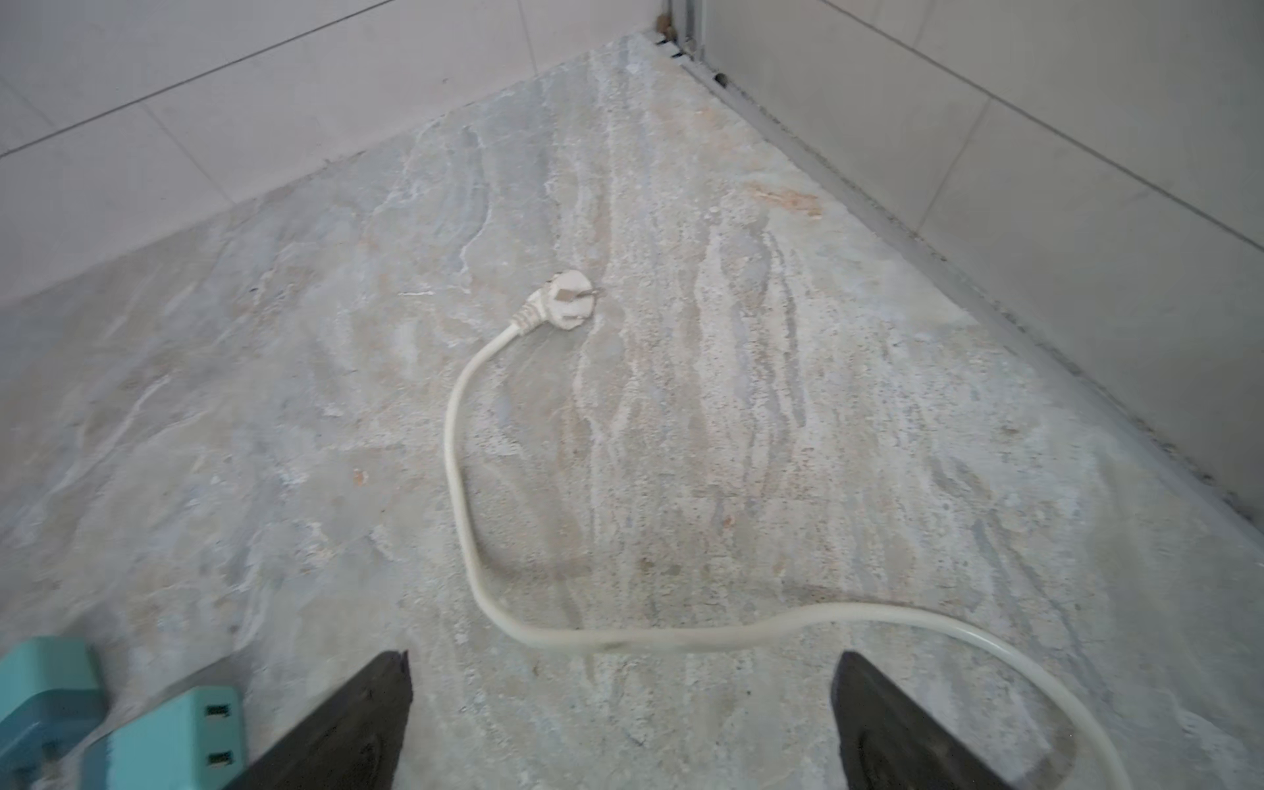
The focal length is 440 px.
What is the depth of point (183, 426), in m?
0.286
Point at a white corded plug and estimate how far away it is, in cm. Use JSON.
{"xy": [559, 303], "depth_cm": 26.0}
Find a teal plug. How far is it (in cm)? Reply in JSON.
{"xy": [182, 747], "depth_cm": 18.0}
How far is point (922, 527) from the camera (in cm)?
20.0
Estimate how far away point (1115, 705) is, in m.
0.165
